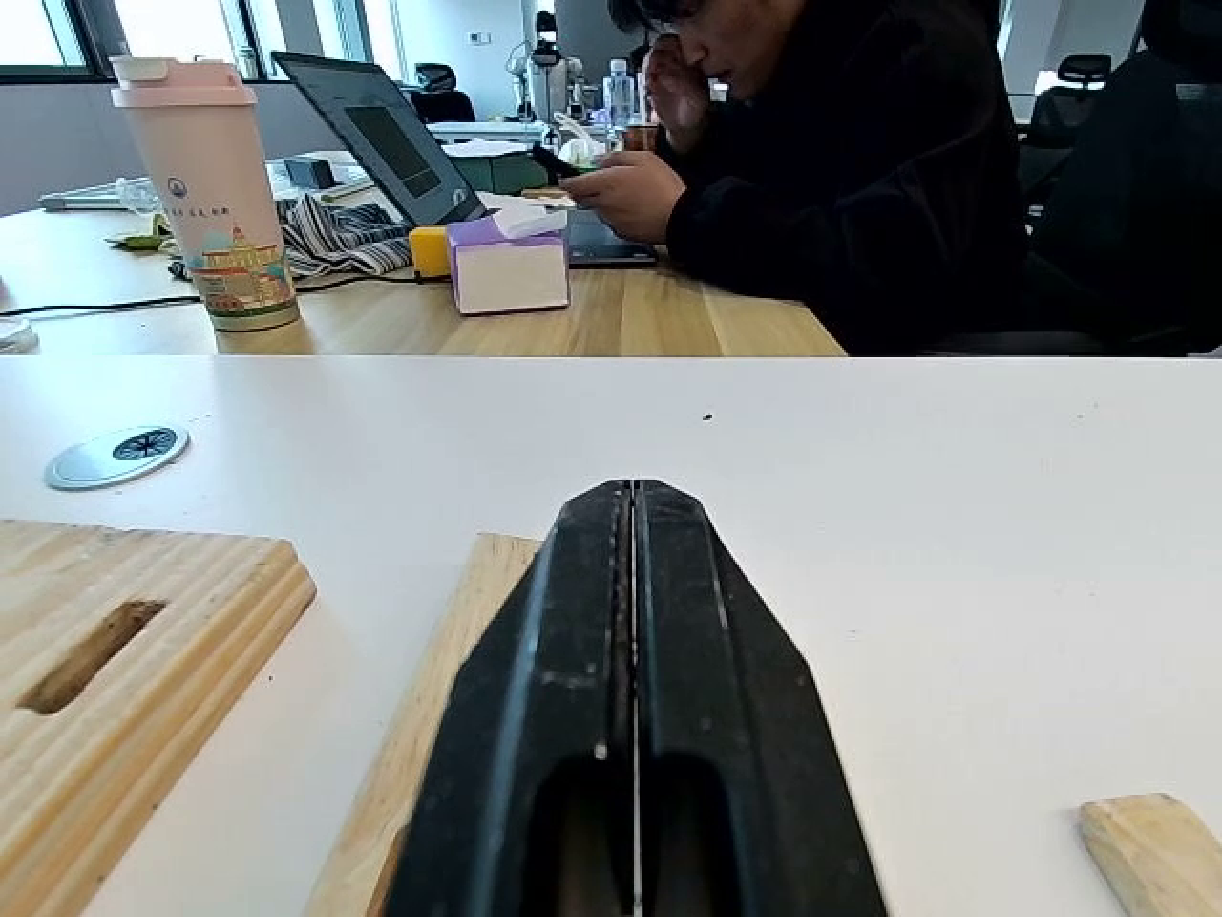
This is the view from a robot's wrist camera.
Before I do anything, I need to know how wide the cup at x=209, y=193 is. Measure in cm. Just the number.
8
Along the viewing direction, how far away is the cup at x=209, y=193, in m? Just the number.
0.41
